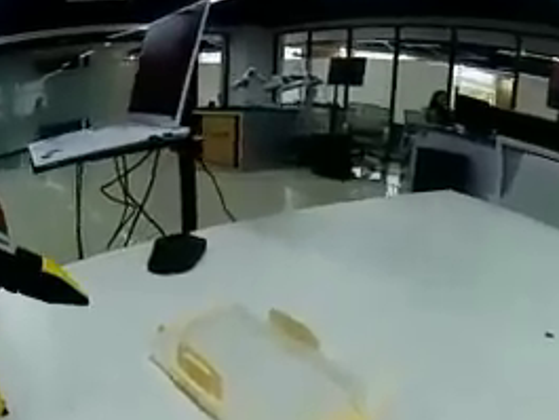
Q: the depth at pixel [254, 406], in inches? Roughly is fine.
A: roughly 12 inches
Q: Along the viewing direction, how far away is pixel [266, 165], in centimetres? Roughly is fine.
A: roughly 482 centimetres
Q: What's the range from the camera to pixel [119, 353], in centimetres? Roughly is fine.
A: roughly 36 centimetres
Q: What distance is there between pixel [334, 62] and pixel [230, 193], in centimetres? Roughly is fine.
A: roughly 198 centimetres
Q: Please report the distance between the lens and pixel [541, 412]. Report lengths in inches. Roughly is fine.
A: roughly 12 inches
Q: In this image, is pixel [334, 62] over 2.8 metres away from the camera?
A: yep
